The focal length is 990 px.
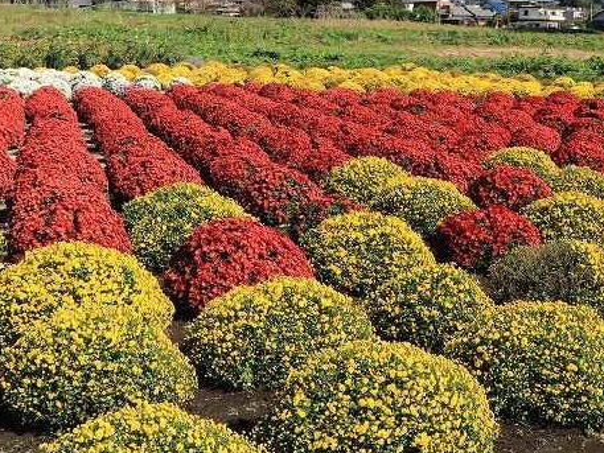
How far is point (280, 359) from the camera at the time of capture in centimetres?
683

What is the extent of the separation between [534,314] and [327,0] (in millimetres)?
58462

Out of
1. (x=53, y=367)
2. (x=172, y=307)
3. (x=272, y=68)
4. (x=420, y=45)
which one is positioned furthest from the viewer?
(x=420, y=45)

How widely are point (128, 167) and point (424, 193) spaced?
147 inches

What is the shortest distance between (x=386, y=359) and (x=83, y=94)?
53.9 feet

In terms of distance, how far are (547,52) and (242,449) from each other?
114 ft

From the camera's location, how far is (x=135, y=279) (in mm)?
7691

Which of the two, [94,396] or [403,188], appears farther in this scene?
[403,188]

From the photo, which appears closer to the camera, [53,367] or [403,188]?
[53,367]

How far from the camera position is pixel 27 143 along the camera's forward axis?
13.9 m

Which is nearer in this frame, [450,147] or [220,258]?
[220,258]

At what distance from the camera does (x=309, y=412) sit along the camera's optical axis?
18.6 feet

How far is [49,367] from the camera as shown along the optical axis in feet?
20.2

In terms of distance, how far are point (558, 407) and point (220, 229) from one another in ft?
11.2

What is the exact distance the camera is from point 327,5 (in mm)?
61858

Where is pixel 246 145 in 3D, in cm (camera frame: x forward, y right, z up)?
(1343, -75, 110)

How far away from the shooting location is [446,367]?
5751 mm

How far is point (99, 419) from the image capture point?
17.1ft

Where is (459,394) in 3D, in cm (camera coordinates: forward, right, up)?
(562, 89, -94)

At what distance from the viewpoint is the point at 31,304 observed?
7.24 metres

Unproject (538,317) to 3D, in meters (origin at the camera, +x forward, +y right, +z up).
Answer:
(6.70, 1.61, -0.62)

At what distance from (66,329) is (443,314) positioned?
8.97 ft

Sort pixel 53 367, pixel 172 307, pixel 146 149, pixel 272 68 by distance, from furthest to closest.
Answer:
pixel 272 68 → pixel 146 149 → pixel 172 307 → pixel 53 367
